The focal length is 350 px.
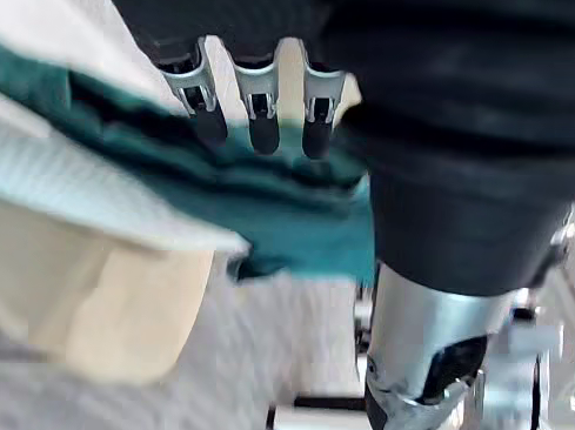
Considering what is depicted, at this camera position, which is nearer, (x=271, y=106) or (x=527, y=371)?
(x=271, y=106)

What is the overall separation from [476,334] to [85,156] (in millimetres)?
199

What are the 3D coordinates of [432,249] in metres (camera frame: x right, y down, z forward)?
(0.030, 0.007, 0.072)

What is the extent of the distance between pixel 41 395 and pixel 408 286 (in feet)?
2.85

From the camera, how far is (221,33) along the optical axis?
8.0 cm

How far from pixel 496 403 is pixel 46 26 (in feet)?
1.43

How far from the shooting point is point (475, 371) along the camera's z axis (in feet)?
0.32

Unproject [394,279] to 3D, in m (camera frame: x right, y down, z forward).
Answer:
(0.027, 0.016, 0.087)

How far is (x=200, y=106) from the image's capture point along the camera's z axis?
132 mm

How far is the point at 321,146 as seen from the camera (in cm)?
15.9

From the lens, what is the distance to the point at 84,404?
0.77 meters

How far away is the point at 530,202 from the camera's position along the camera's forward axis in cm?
6.1

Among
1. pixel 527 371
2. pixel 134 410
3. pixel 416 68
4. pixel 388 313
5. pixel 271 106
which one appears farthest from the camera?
pixel 134 410

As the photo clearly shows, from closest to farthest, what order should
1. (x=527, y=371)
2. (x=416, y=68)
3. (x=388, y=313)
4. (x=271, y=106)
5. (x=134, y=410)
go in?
(x=416, y=68)
(x=388, y=313)
(x=271, y=106)
(x=527, y=371)
(x=134, y=410)

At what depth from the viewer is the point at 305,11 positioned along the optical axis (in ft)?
0.21

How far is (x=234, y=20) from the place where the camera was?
0.07 m

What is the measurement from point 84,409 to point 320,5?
964 millimetres

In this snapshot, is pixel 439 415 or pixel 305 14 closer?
pixel 305 14

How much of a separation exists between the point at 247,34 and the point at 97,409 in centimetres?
96.9

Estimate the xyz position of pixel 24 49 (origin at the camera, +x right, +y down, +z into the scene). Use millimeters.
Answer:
(-133, -83, 190)

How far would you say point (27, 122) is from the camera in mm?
182

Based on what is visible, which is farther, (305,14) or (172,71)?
(172,71)

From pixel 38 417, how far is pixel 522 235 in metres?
0.90
